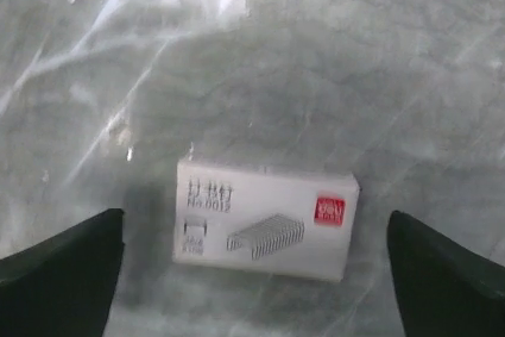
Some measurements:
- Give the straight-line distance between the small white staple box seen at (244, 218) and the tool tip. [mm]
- I estimate 10 millimetres.
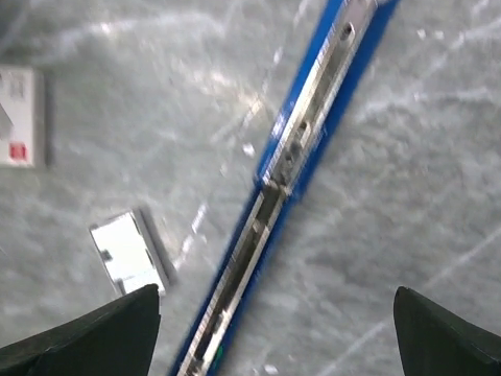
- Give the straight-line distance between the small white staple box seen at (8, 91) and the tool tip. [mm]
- I estimate 199 millimetres.
